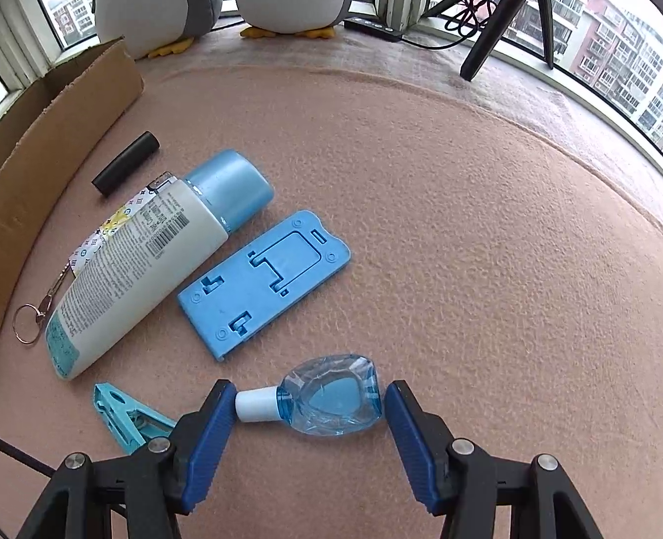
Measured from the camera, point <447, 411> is 5 in away.
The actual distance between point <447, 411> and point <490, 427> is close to 1 in.
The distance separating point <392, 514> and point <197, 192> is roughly 7 in.
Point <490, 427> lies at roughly 4 in from the camera.
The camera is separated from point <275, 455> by 4 in.
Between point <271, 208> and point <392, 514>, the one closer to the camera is point <392, 514>.
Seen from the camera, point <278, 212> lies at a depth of 6 in.
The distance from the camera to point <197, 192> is 5 in.
